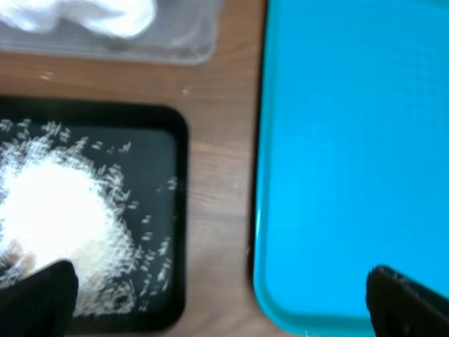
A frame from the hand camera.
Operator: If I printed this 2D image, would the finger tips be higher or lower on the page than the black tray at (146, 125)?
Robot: Lower.
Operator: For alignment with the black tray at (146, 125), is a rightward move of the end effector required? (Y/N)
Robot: N.
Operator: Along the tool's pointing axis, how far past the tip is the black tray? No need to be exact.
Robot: 21 centimetres.
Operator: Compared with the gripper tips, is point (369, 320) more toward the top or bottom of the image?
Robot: Bottom.
